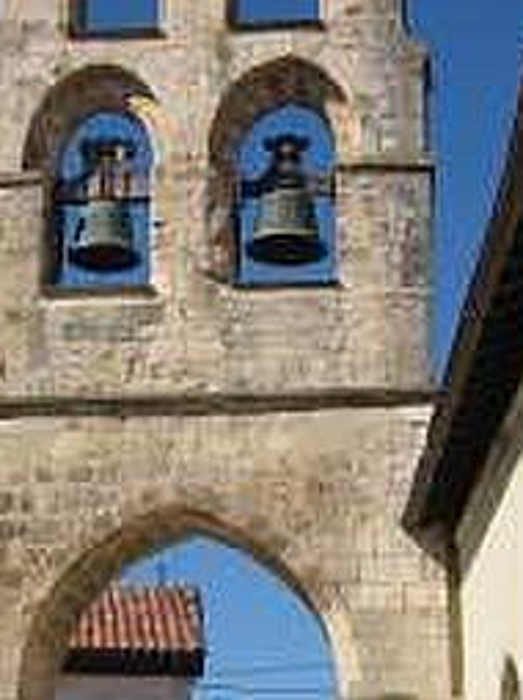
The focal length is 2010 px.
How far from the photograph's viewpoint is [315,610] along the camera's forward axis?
1747 cm

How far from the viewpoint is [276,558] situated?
17.5 metres

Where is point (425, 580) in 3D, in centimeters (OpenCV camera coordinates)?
(141, 199, 1734)

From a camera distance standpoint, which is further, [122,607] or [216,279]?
[122,607]

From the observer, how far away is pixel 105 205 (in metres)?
18.0

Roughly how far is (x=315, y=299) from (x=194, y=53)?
8.67ft

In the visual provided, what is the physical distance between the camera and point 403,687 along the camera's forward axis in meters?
17.0

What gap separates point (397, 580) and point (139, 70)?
5276 mm

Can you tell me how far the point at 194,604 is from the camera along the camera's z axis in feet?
100.0

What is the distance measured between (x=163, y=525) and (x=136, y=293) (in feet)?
6.85

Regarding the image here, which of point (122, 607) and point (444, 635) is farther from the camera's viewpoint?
point (122, 607)

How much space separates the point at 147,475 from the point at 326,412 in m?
1.67

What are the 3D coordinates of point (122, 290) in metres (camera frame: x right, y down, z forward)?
(-1.25, -0.53, 18.03)

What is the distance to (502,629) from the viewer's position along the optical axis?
13.7 m

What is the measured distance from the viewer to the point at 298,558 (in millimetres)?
17439

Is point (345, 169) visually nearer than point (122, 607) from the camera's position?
Yes

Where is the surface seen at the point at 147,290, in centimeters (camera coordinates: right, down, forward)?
(-103, -53, 1804)

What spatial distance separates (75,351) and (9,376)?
0.63 m

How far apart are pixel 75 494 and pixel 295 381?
2.19 m

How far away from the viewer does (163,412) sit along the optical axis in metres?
17.8

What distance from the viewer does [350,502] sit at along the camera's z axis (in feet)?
57.3
